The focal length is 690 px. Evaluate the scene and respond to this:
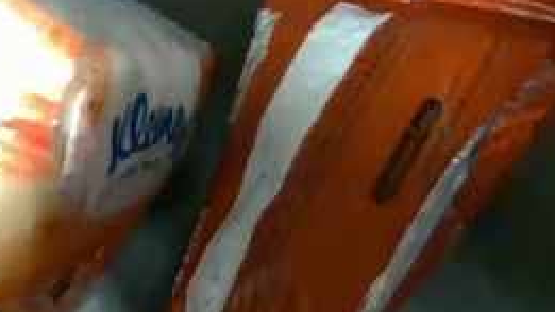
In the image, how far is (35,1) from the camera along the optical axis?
0.244ft

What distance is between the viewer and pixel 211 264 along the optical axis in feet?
0.34

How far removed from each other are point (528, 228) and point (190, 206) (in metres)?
0.05

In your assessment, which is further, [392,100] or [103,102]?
[392,100]

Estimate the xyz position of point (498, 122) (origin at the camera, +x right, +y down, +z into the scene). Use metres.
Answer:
(0.029, -0.004, 0.100)

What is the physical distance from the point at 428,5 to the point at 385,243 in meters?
0.03

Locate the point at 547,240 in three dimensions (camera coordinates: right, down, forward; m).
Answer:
(0.040, 0.013, 0.110)

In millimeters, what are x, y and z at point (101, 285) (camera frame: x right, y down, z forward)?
(-33, 24, 124)

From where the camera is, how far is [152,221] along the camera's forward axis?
12.2cm

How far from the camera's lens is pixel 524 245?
11.1 centimetres

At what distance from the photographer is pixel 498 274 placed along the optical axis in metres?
0.11

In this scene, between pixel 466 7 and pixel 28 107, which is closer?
pixel 28 107

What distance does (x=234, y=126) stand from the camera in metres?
0.11

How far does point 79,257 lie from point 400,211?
4.7 centimetres

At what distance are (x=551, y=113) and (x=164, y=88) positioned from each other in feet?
0.18

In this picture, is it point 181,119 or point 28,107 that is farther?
point 181,119

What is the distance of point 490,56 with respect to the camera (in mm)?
100

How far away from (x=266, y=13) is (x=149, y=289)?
5.3 centimetres

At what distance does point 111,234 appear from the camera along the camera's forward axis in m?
0.10

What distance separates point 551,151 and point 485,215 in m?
0.01

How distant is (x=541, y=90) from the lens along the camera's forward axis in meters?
0.10
